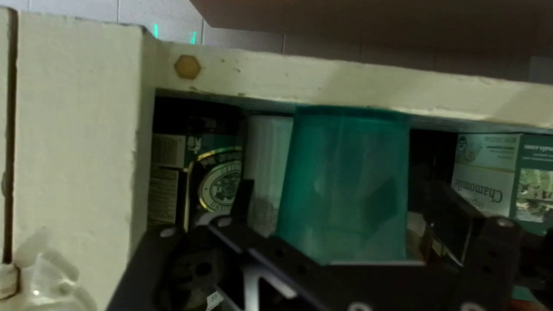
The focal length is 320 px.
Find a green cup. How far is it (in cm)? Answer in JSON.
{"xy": [345, 169], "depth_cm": 16.1}
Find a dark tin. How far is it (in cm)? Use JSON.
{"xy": [220, 186], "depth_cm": 20.0}
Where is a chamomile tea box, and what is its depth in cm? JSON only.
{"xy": [488, 172], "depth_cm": 23.6}
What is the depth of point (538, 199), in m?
0.208
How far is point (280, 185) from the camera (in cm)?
22.9
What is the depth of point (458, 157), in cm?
27.8
